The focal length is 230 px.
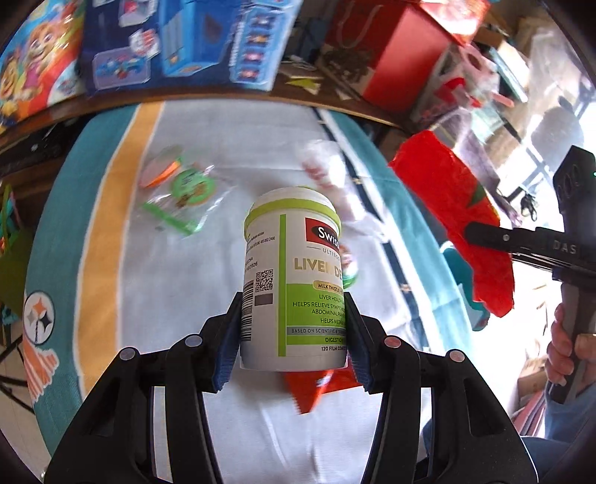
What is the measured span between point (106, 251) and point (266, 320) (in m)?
0.208

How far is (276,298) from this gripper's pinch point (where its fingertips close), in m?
0.042

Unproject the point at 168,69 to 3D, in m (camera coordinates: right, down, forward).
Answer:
(-0.237, -0.334, 0.301)

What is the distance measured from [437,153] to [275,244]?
0.571ft

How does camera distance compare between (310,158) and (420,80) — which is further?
(420,80)

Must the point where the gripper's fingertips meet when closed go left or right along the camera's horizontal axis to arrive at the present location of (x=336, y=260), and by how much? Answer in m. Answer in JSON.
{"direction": "right", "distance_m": 0.022}

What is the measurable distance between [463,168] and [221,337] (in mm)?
222

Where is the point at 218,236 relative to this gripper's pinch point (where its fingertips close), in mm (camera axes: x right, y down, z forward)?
(-76, -40, 102)

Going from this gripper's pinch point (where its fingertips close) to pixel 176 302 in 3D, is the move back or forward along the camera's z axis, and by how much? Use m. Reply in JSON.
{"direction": "forward", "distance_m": 0.054}

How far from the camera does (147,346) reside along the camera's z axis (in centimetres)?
15.4

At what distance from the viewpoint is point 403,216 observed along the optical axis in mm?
343

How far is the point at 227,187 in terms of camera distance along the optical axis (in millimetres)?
247

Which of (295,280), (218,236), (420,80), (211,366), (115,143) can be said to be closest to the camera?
(211,366)

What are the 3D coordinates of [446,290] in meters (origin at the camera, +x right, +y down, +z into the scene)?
(0.241, 0.077, 0.289)

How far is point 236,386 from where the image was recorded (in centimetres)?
16.1

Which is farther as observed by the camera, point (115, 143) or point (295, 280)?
point (115, 143)

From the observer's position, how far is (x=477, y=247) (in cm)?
14.3

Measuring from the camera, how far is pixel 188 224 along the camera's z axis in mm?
210

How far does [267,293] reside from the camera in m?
0.093

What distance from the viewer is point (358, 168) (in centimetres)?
37.4

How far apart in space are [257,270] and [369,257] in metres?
0.210

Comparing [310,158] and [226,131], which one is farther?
[226,131]

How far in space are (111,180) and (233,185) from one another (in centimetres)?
17.2

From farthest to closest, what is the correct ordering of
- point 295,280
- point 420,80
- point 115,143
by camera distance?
point 420,80 > point 115,143 > point 295,280

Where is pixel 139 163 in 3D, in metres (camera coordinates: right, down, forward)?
(-0.208, -0.107, 0.251)

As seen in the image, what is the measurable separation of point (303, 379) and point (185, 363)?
5.34 inches

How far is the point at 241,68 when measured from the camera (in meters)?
0.348
